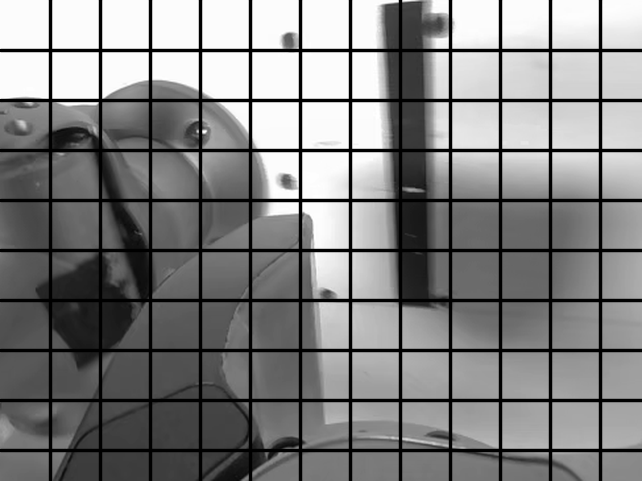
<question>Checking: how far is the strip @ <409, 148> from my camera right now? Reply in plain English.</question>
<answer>Roughly 24.0 centimetres.</answer>
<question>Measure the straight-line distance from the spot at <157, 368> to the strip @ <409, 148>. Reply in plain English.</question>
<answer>Looks like 18.6 centimetres.</answer>
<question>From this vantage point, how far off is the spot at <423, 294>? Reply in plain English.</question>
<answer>About 27.5 centimetres from the camera.</answer>
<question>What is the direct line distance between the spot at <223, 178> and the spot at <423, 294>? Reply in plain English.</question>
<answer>About 12.1 centimetres.</answer>
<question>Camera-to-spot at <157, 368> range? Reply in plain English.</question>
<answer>That's 7.7 centimetres.</answer>
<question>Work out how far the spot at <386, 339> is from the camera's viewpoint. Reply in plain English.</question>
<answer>Depth: 29.7 centimetres.</answer>
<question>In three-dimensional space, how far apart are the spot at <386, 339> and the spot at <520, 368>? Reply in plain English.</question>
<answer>That's roughly 7.4 centimetres.</answer>
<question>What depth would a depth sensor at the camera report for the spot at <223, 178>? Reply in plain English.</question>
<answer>Close to 25.2 centimetres.</answer>
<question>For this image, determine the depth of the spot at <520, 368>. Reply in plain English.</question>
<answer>Close to 28.2 centimetres.</answer>
